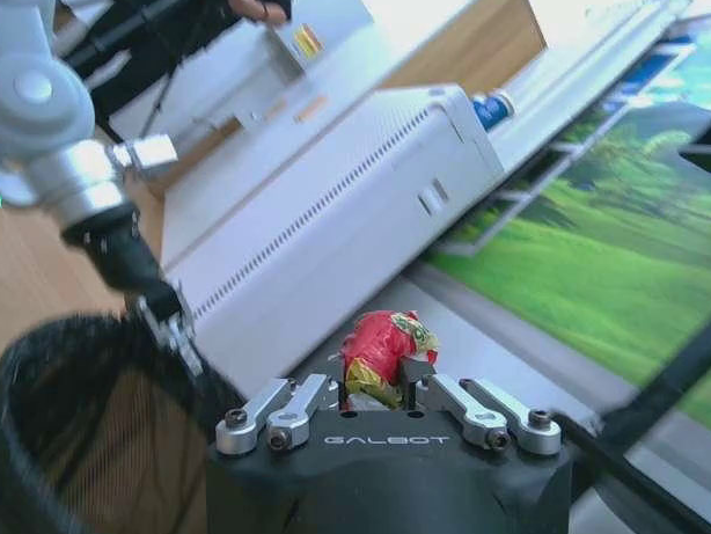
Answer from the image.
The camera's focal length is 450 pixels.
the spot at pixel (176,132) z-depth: 3.158 m
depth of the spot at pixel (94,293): 1.180 m
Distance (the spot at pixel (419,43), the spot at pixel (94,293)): 1.372 m
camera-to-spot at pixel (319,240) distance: 1.131 m
